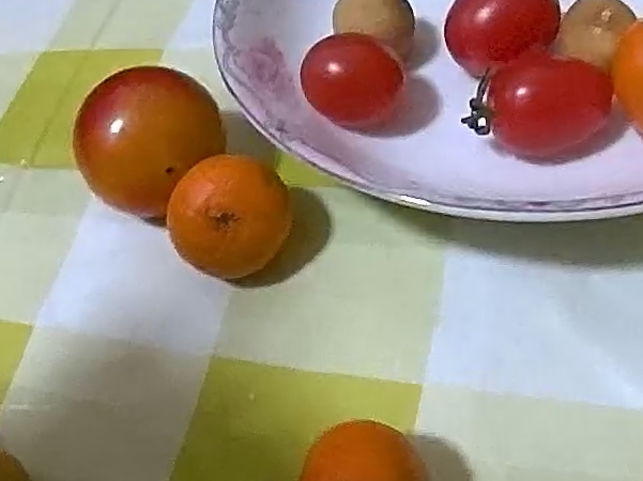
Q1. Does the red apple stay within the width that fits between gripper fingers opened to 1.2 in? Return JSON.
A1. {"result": false}

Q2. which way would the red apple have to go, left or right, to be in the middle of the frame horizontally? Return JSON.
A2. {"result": "right"}

